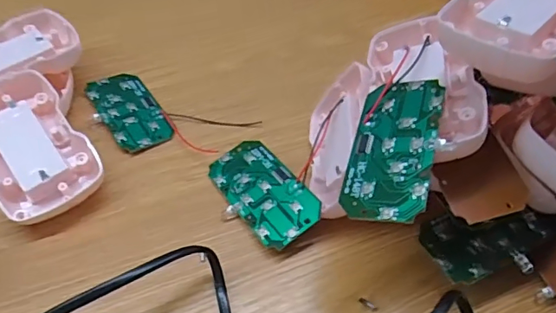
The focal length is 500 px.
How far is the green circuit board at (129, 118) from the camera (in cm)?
32.5
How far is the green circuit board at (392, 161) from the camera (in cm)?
22.0
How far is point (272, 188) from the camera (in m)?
0.275
